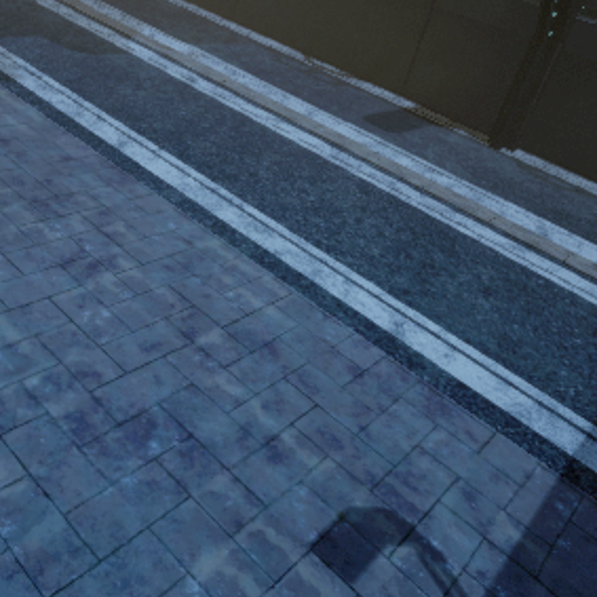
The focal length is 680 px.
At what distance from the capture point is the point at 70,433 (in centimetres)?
535

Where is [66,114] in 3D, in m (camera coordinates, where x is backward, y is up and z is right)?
(-10.18, 2.96, -3.74)

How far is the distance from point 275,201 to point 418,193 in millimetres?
3110

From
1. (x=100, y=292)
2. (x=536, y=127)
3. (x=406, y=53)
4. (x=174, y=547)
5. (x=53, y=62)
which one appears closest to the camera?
(x=174, y=547)

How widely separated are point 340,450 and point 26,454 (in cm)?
260

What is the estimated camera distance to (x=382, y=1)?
16.3 metres

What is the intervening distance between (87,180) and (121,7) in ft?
35.2

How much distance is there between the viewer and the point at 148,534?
193 inches

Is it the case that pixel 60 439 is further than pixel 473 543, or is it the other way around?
pixel 473 543

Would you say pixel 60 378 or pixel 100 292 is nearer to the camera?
pixel 60 378

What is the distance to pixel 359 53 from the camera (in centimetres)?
1716

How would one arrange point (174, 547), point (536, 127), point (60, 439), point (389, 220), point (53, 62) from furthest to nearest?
point (536, 127)
point (53, 62)
point (389, 220)
point (60, 439)
point (174, 547)

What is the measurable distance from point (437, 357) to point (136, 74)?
27.9 feet

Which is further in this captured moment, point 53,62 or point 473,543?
point 53,62

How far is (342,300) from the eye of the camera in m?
8.13

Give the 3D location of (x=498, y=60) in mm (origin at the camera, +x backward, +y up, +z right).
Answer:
(-15295, 5509, 4530)

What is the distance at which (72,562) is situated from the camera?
180 inches

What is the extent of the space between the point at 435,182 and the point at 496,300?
365 cm

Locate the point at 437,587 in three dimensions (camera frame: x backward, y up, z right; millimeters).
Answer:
(-5389, -1982, 943)

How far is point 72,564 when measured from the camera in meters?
4.56

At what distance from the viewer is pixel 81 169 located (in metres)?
8.84

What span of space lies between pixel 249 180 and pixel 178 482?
575 centimetres

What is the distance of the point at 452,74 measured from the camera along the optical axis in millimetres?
15997
